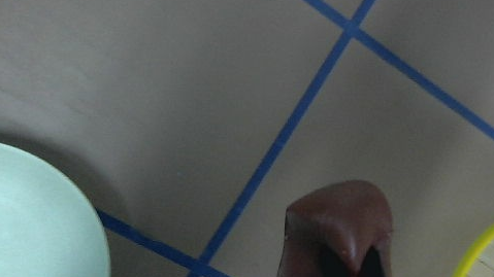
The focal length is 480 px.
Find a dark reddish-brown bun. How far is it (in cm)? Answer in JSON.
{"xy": [334, 234], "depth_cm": 14.5}
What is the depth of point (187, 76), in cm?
38.8
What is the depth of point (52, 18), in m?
0.356
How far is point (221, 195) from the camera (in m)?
0.403
